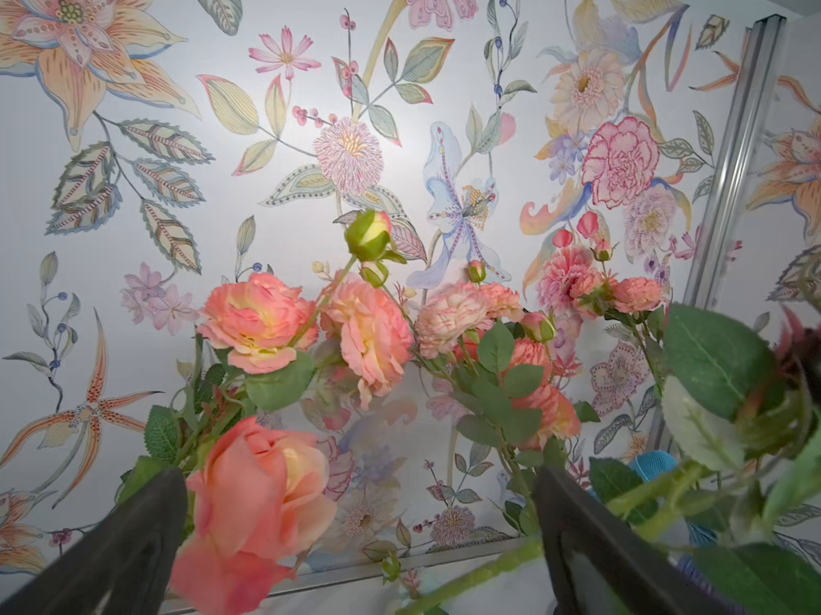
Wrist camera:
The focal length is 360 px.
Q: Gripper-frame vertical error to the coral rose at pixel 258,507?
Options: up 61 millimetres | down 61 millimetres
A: down 61 millimetres
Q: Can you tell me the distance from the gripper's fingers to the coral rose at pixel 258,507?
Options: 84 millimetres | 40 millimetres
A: 84 millimetres
